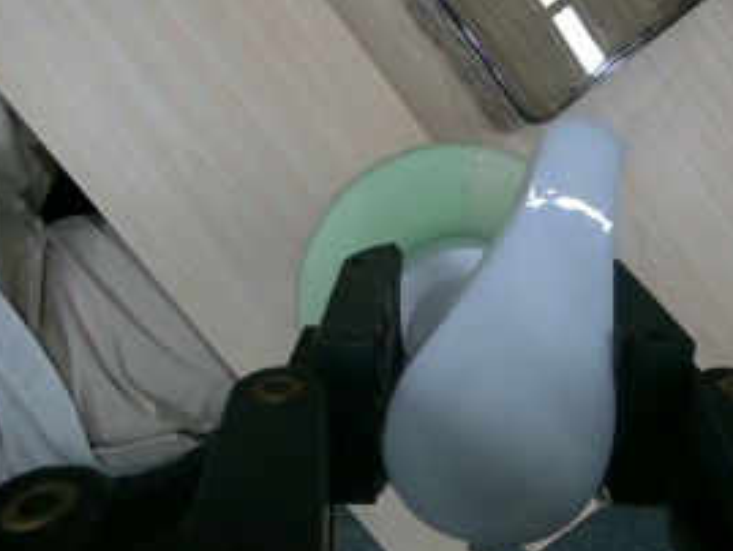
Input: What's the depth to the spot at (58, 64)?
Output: 35.8cm
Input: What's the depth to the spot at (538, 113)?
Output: 34.9cm
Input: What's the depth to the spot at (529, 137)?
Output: 34.9cm
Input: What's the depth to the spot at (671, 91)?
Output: 34.2cm
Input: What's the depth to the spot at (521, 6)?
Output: 33.9cm
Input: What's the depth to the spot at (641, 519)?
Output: 108.1cm
